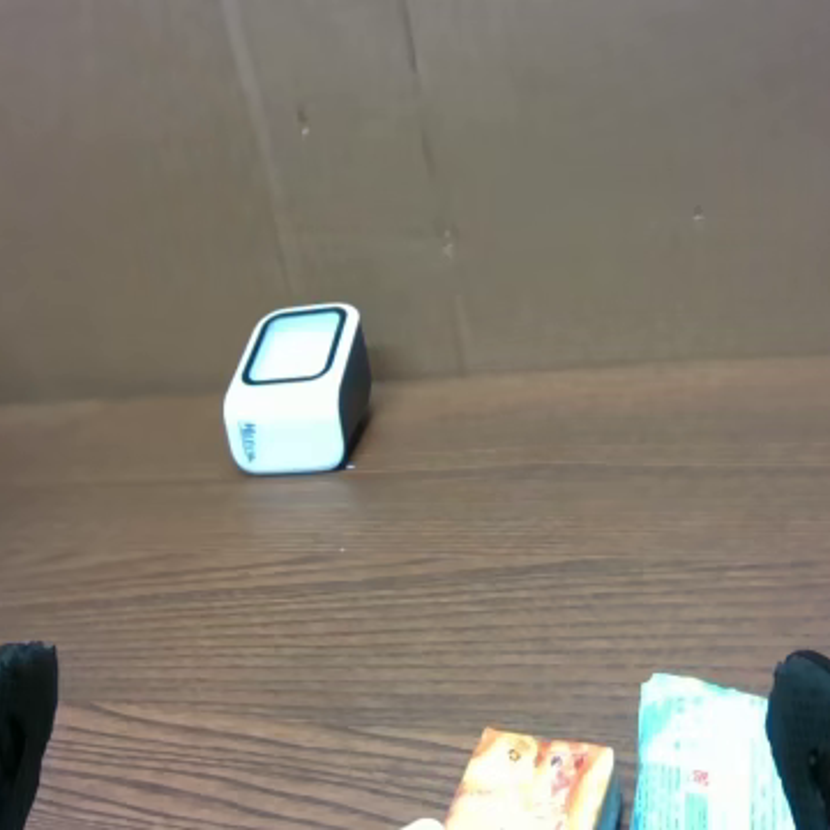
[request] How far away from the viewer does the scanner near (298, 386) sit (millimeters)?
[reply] 534 millimeters.
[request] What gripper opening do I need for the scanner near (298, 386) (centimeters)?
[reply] 11 centimeters.
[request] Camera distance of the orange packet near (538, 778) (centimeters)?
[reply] 26 centimeters.
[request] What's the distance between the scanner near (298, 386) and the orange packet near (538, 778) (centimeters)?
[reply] 34 centimeters.
